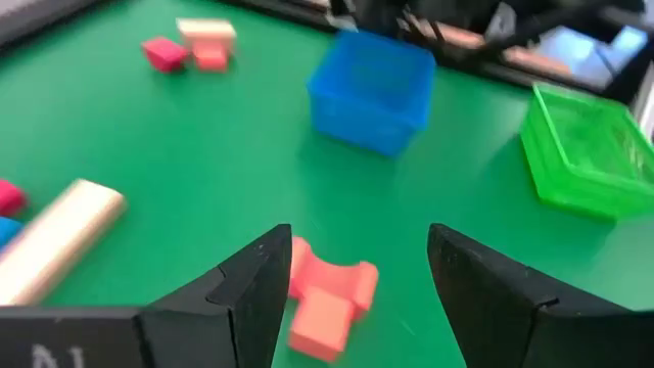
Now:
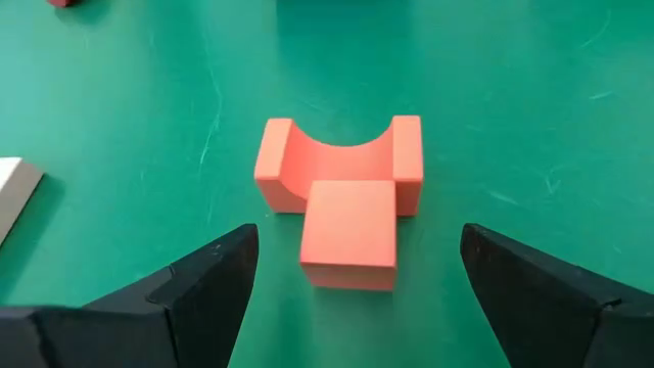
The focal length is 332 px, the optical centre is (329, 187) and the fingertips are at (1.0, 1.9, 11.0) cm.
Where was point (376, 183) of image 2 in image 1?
[342, 299]
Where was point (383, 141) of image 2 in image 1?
[352, 276]
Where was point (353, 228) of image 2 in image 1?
[325, 323]
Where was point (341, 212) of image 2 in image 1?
[322, 312]
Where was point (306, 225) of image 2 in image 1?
[298, 310]
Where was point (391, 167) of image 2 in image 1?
[353, 292]
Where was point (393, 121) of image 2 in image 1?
[360, 263]
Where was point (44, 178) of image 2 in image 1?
[125, 209]
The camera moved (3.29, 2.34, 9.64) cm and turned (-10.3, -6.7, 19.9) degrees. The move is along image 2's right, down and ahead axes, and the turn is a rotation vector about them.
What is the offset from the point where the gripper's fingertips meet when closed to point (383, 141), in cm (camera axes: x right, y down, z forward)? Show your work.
Same point in image 1: (352, 276)
Lens distortion: small
With the camera's turn undone = (352, 276) rotated by (10.3, 6.7, -19.9) degrees = (408, 197)
Disparity in y = 197 - 141 = 56 px
Pixels from centre = 197 - 187 = 10 px
Depth = (focal length * move down - pixels from centre * move ahead) / disparity = (332 * 2.34 - 10 * 9.64) / 56 = (776.88 - 96.4) / 56 = 680.48 / 56 = 12.2 cm
Right of the camera = (x - centre x) * depth / focal length = (383 - 329) * 12.2 / 332 = 2.0 cm
Down from the camera = (y - centre y) * depth / focal length = (141 - 187) * 12.2 / 332 = -1.7 cm
From the fingertips = (right, down, depth) - fingertips = (2.0, -1.7, 12.2) - (1.0, 1.9, 11.0) = (1.0, -3.6, 1.2) cm
Between the fingers? no
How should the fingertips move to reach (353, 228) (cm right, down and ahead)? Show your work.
Same point in image 1: (325, 323)
Lens distortion: small
With the camera's turn undone = (325, 323) rotated by (10.3, 6.7, -19.9) degrees = (397, 247)
Disparity in x = 397 - 353 = 44 px
Pixels from centre = 397 - 329 = 68 px
Depth = (focal length * move right - pixels from centre * move ahead) / disparity = (332 * 3.29 - 68 * 9.64) / 44 = (1092.28 - 655.52) / 44 = 436.76 / 44 = 9.9 cm
Right of the camera = (x - centre x) * depth / focal length = (353 - 329) * 9.9 / 332 = 0.7 cm
Down from the camera = (y - centre y) * depth / focal length = (228 - 187) * 9.9 / 332 = 1.2 cm
From the fingertips = (right, down, depth) - fingertips = (0.7, 1.2, 9.9) - (1.0, 1.9, 11.0) = (-0.3, -0.7, -1.1) cm
Between the fingers? maybe
